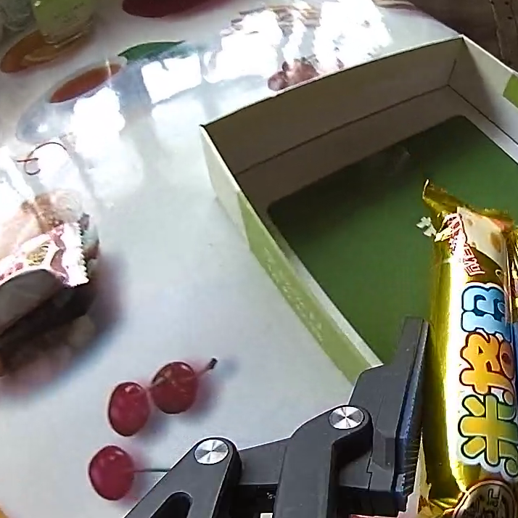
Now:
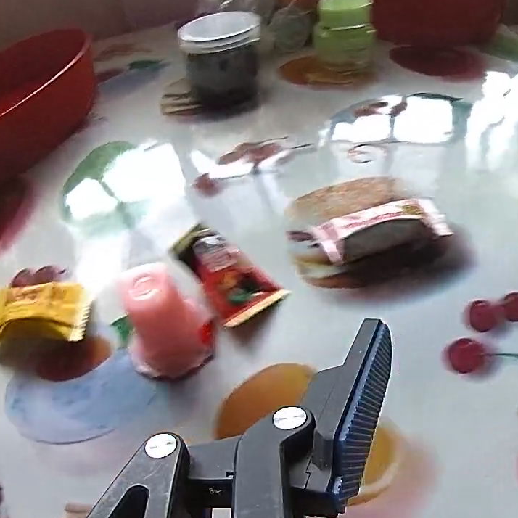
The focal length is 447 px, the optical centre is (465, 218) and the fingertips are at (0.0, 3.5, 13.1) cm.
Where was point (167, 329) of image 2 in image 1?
out of view
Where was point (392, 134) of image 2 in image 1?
[72, 121]
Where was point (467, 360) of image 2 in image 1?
[114, 482]
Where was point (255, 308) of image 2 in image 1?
out of view
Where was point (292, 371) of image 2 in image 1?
out of view
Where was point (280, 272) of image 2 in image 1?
out of view
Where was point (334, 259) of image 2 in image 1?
out of view
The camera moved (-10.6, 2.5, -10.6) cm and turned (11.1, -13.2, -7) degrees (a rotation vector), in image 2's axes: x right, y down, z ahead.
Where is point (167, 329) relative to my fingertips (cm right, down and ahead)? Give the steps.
In image 1: out of view, so can't triangulate
Depth by eye ≈ 15.8 cm
Right of the camera ≈ -12.9 cm
Down from the camera ≈ 4.8 cm
Offset = (right, down, depth) - fingertips = (-12.9, 4.8, 15.8) - (0.0, 3.5, 13.1) = (-12.9, 1.3, 2.7) cm
Would closing now pinch that exact spot? no
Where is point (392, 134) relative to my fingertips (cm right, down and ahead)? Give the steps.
In image 1: (72, 121)
Lens distortion: too large to triangulate
Depth by eye ≈ 33.0 cm
Right of the camera ≈ -5.5 cm
Down from the camera ≈ -6.4 cm
Offset = (right, down, depth) - fingertips = (-5.5, -6.4, 33.0) - (0.0, 3.5, 13.1) = (-5.5, -9.9, 19.9) cm
Would closing now pinch that exact spot? no
